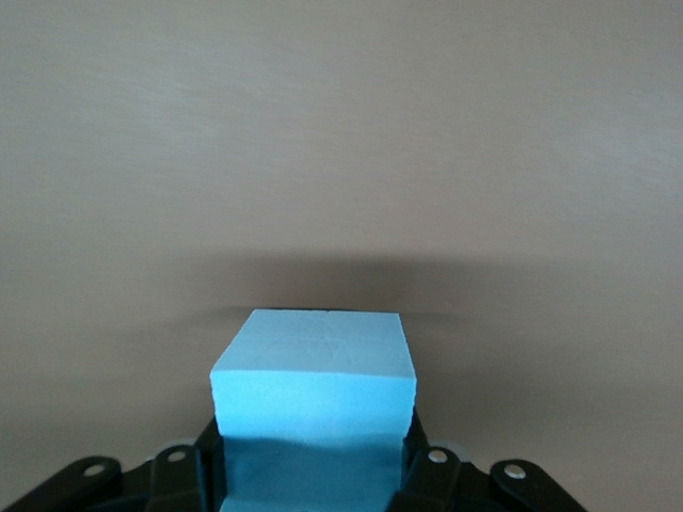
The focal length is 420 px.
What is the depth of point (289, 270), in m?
0.188
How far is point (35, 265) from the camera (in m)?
0.177
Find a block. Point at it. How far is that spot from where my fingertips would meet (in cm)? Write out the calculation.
Where the fingertips would meet: at (318, 416), depth: about 16.4 cm
Block: at (314, 388), depth: about 12.5 cm
Ahead = object depth - fingertip depth = 12.5 - 16.4 = -3.9 cm
Right of the fingertips: about 0.1 cm
Down from the fingertips: about -2.4 cm
Total distance = sqrt(ahead^2 + right^2 + down^2) = sqrt((-3.9)^2 + 0.1^2 + (-2.4)^2) = 4.6 cm
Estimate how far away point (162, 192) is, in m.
0.176
